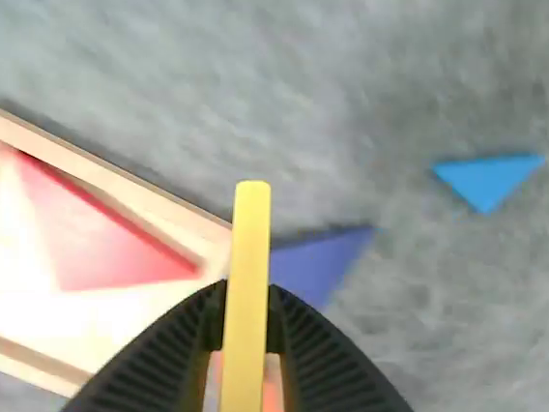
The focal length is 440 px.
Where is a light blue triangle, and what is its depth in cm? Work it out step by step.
Pixel: (486, 178)
Endpoints: (488, 158), (493, 209)
Apparent span = √((493 − 488)² + (209 − 158)²) = 51 px
Actual span ≈ 2.3 cm
Distance from the camera = focal length × actual span / apparent span = 440 × 2.3 / 51 = 19.8 cm
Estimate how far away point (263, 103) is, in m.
0.191
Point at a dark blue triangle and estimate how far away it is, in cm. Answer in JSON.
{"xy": [320, 262], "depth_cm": 20.4}
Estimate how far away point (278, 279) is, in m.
0.204
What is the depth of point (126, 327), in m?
0.226
